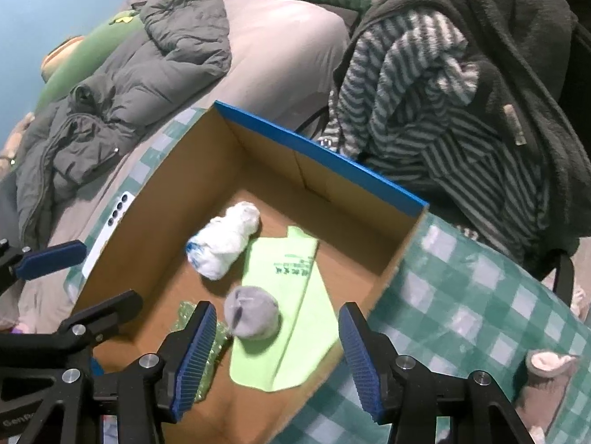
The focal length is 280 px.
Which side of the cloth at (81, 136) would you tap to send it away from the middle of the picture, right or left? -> Right
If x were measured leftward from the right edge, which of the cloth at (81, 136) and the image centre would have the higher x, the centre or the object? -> The object
